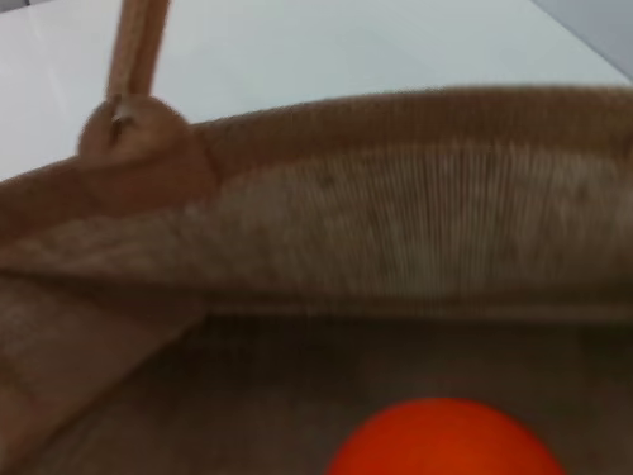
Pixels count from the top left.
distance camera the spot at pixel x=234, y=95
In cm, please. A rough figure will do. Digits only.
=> 60
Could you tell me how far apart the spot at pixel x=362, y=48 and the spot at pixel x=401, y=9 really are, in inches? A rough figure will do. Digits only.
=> 3
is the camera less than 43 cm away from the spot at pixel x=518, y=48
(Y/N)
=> N
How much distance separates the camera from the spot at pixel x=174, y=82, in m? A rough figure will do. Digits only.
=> 0.61
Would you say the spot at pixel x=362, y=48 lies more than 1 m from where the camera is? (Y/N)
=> N
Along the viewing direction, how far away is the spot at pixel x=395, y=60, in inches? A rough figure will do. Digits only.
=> 24
